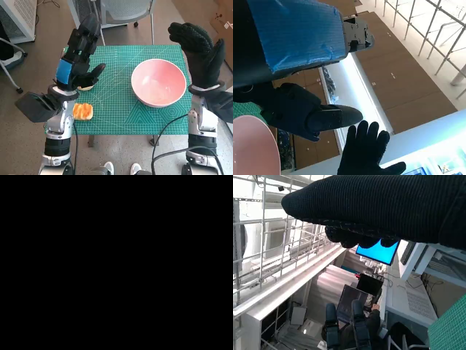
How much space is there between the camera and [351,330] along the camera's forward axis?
1352 millimetres

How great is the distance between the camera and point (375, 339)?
1395 millimetres
